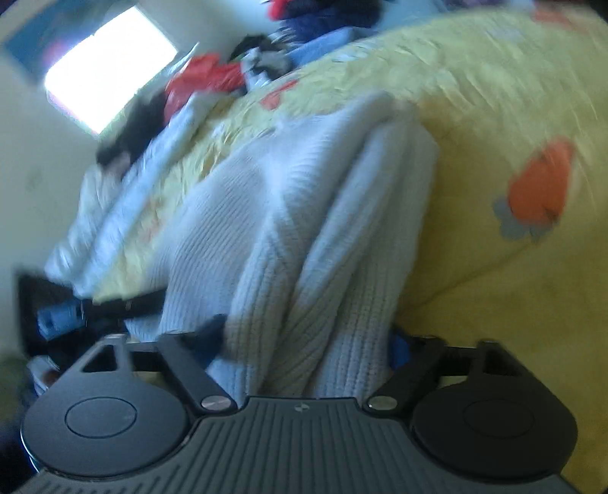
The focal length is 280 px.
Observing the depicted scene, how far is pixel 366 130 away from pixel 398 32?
0.472 m

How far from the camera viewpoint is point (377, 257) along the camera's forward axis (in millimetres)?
121

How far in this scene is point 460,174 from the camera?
6.80 inches

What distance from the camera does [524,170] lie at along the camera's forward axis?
0.141 meters

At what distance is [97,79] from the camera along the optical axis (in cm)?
146.6

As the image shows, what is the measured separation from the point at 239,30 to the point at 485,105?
288.1 cm

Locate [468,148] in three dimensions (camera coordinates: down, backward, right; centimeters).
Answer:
(-8.2, -18.0, 13.0)

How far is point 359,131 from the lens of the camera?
0.460 ft

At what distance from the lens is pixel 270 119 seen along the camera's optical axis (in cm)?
45.0

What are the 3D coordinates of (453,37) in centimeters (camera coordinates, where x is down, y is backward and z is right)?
(-32.9, -28.4, 23.2)

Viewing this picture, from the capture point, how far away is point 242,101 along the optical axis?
2.217ft

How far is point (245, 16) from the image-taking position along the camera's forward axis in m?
1.890

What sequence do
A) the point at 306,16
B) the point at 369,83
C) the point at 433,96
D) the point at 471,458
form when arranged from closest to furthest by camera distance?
the point at 471,458 → the point at 433,96 → the point at 369,83 → the point at 306,16

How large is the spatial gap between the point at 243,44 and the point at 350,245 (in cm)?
283.5

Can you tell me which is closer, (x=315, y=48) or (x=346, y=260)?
(x=346, y=260)

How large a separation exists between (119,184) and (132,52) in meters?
1.887

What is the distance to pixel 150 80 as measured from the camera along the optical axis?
1.757 m

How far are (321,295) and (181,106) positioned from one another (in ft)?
3.400

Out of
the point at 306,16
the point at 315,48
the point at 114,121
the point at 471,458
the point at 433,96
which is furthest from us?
the point at 114,121

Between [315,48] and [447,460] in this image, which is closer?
[447,460]

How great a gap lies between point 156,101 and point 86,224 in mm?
612

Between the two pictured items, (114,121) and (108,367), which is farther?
(114,121)

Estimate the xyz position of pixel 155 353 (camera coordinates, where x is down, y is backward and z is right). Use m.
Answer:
(0.031, -0.076, -0.045)
